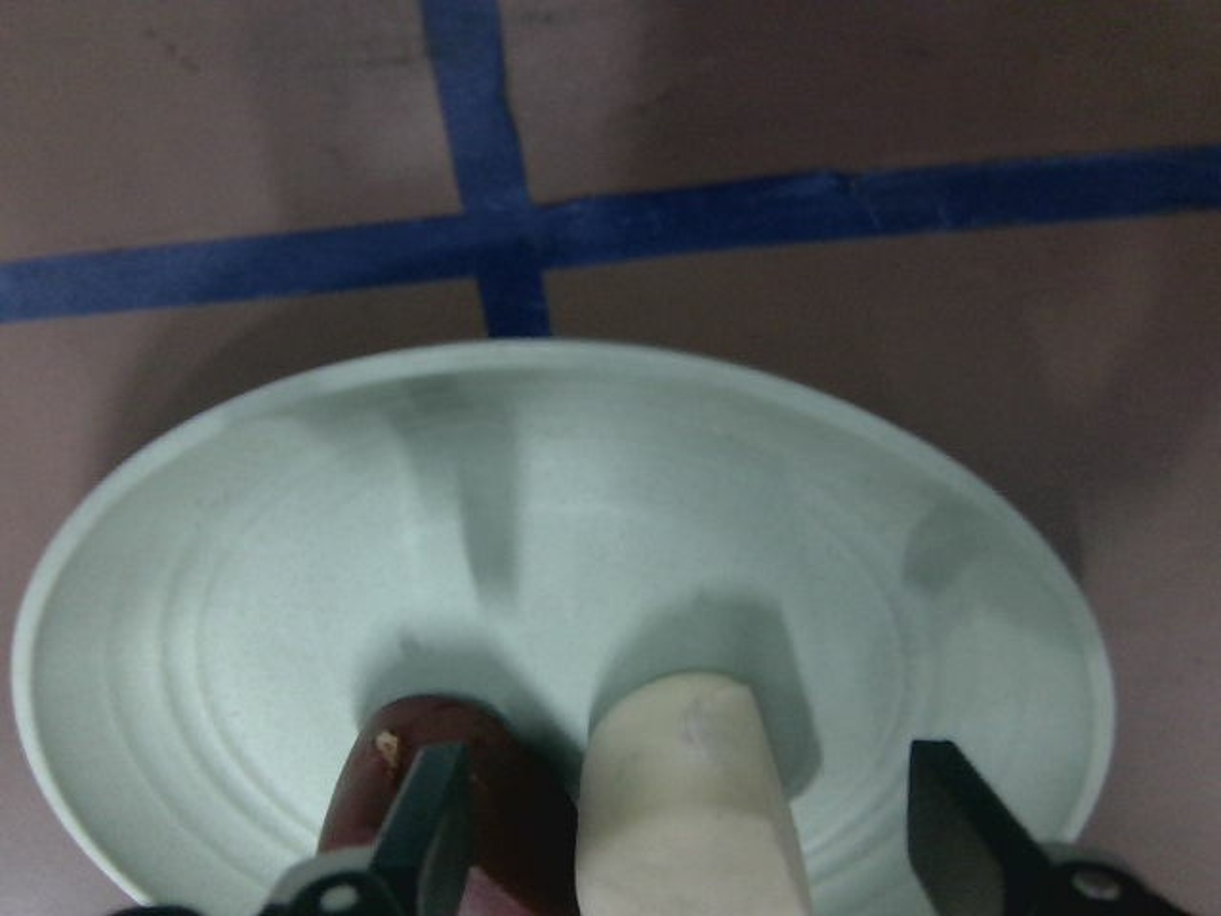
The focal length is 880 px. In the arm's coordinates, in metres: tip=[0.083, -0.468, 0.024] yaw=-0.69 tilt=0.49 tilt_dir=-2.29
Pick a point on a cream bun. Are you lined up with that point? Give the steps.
Cream bun: pixel (680, 764)
Where the gripper would land: (683, 777)
Gap right in the image: about 0.000 m
Gap up in the image: about 0.005 m
Image right, in the arm's axes = (cos(yaw), sin(yaw)) = (cos(-0.69), sin(-0.69)) = (0.771, -0.637)
Image up, in the arm's axes = (-sin(yaw), cos(yaw)) = (0.637, 0.771)
Move = gap right * image right + gap up * image up = 0.000 * (0.771, -0.637) + 0.005 * (0.637, 0.771) = (0.003, 0.004) m
New position = tip + move = (0.083, -0.468) + (0.003, 0.004) = (0.086, -0.464) m
Length of the move = sqrt(0.003^2 + 0.004^2) = 0.005 m
Lined up (within 0.02 m)? 0.005 < 0.02, so yes
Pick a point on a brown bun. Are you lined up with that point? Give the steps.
Brown bun: pixel (504, 800)
Where the gripper would land: (683, 777)
Gap right in the image: about -0.033 m
Gap up in the image: about -0.013 m
Image right, in the arm's axes = (cos(yaw), sin(yaw)) = (cos(-0.69), sin(-0.69)) = (0.771, -0.637)
Image up, in the arm's axes = (-sin(yaw), cos(yaw)) = (0.637, 0.771)
Move = gap right * image right + gap up * image up = -0.033 * (0.771, -0.637) + (-0.013) * (0.637, 0.771) = (-0.034, 0.011) m
New position = tip + move = (0.083, -0.468) + (-0.034, 0.011) = (0.049, -0.457) m
Length of the move = sqrt((-0.034)^2 + 0.011^2) = 0.036 m
Lined up (within 0.02 m)? 0.036 >= 0.02, so no
